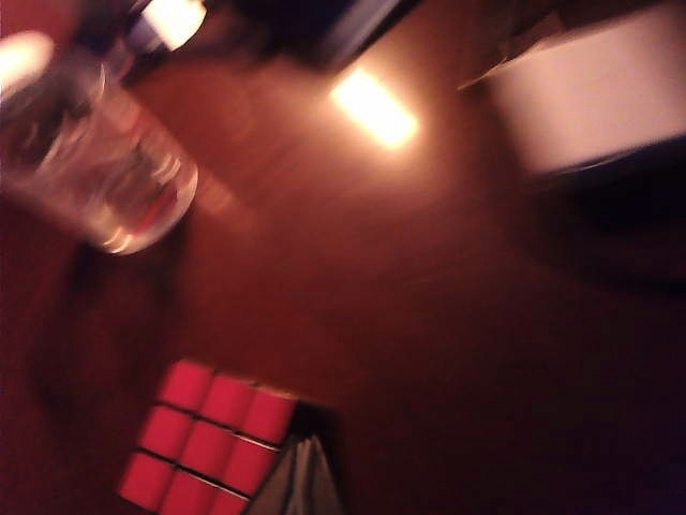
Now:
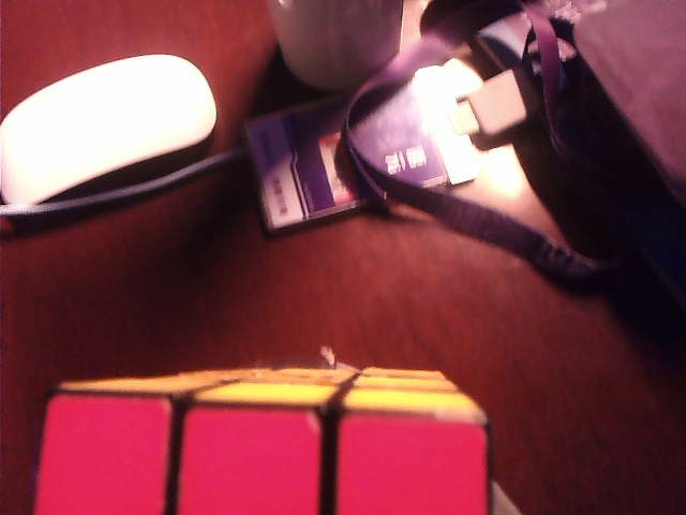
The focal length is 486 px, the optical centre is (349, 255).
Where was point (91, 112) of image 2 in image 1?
out of view
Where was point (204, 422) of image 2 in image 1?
moved
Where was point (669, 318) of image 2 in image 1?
[325, 36]
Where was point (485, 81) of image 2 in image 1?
out of view
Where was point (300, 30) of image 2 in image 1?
out of view
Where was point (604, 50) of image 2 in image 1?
out of view
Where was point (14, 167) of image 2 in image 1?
out of view
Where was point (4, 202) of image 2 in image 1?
out of view
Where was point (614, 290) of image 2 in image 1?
[293, 36]
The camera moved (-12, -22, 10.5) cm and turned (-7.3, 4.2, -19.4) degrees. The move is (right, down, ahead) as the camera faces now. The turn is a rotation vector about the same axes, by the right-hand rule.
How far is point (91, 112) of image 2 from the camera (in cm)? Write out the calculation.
Same point in image 1: out of view, so can't triangulate
Depth ≈ 24.4 cm
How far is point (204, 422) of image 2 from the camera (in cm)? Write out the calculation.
Same point in image 1: it moved, so can't triangulate
Depth ≈ 6.2 cm
